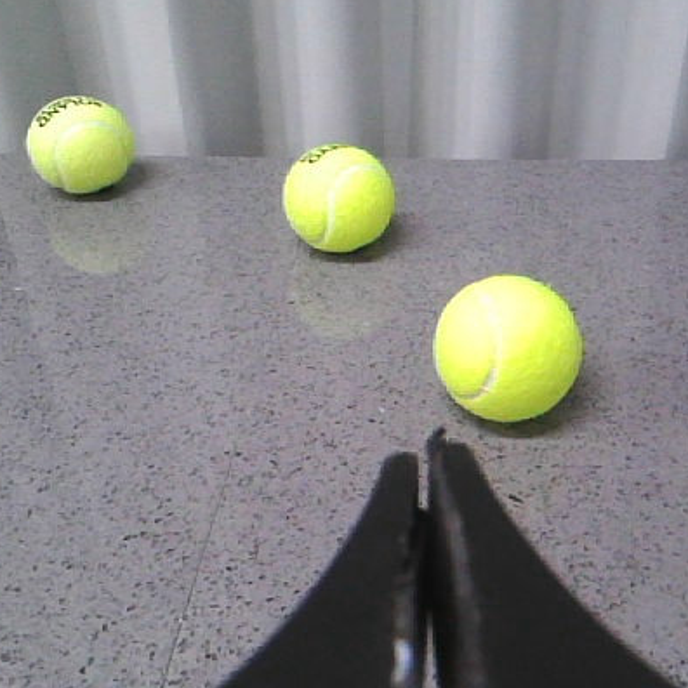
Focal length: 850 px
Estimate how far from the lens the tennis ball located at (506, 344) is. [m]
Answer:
Maybe 0.363 metres.
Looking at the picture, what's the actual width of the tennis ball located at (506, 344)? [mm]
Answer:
Close to 66 millimetres.
